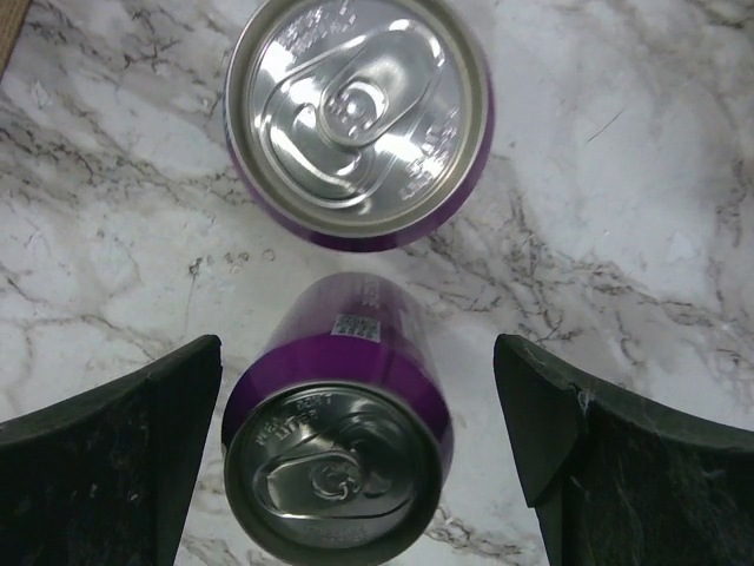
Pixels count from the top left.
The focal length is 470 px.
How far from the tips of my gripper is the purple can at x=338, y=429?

1.7 in

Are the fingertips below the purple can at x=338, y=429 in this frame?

no

